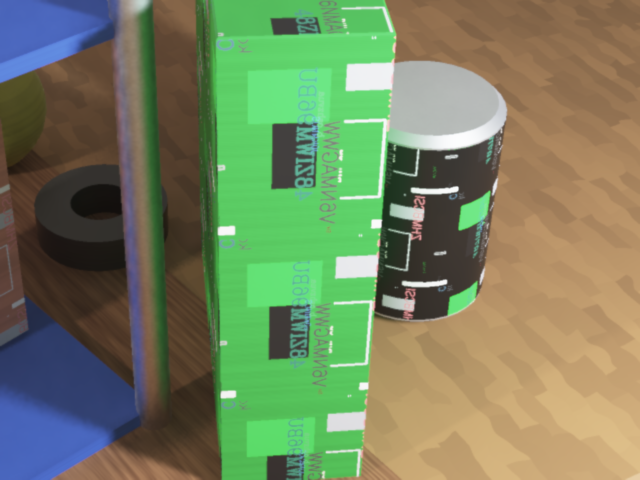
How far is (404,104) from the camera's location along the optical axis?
60.8 cm

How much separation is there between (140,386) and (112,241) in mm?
114

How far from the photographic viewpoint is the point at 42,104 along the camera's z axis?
72.3 cm

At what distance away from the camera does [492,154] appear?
23.89 inches

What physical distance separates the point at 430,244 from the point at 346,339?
11.3 cm

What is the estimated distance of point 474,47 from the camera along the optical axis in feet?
2.871

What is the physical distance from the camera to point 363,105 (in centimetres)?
45.6

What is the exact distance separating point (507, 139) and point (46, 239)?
11.08 inches

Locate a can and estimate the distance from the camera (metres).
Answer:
(437, 190), 0.601 metres

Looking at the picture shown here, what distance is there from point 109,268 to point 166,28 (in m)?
0.256

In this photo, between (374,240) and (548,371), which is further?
(548,371)

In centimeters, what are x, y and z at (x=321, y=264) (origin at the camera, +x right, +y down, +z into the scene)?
(0.1, 0.9, 49.7)

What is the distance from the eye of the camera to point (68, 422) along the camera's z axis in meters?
0.583

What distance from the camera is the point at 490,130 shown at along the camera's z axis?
0.598 meters

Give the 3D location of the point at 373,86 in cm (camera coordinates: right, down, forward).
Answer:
(1.8, -5.2, 45.2)

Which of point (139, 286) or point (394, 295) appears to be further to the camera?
point (394, 295)

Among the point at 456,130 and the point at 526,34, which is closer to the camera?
the point at 456,130

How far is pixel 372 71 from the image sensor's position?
1.470 ft
